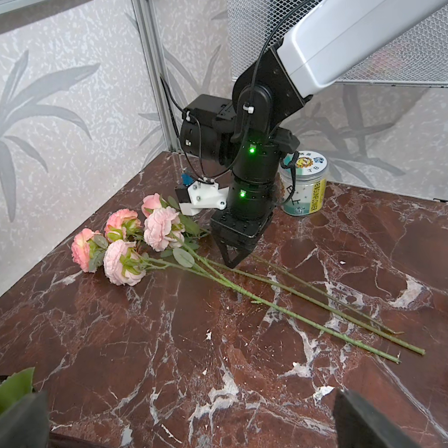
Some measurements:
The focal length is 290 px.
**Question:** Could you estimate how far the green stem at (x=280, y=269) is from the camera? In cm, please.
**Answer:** about 47.4 centimeters

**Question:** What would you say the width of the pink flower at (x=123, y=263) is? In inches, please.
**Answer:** about 2.5 inches

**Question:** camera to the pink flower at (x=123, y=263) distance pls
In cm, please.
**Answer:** about 49.7 centimeters

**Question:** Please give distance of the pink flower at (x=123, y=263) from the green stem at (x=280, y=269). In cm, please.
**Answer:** about 26.0 centimeters

